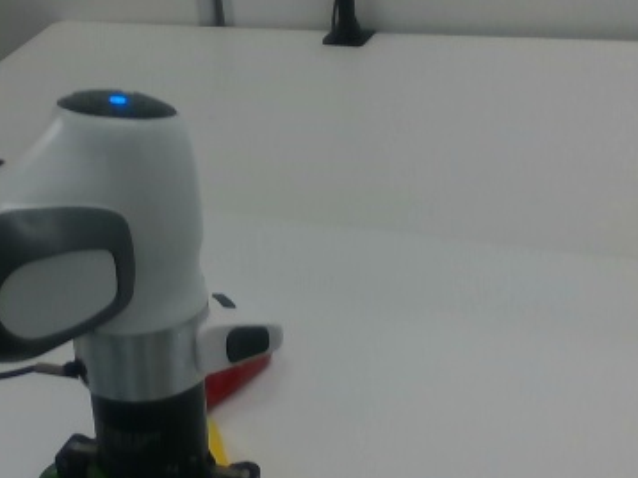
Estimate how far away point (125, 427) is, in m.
0.672
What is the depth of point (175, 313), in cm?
63.7
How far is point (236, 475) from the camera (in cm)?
70.4
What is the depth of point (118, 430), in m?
0.677
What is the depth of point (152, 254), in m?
0.613
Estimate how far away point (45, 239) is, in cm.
56.1
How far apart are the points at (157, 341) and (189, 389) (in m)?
0.061
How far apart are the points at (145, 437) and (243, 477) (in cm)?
7.5
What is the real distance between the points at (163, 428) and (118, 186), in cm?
16.7
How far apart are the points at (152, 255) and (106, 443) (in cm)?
14.5
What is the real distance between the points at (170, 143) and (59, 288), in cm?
10.3
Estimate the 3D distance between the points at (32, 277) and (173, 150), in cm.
10.9
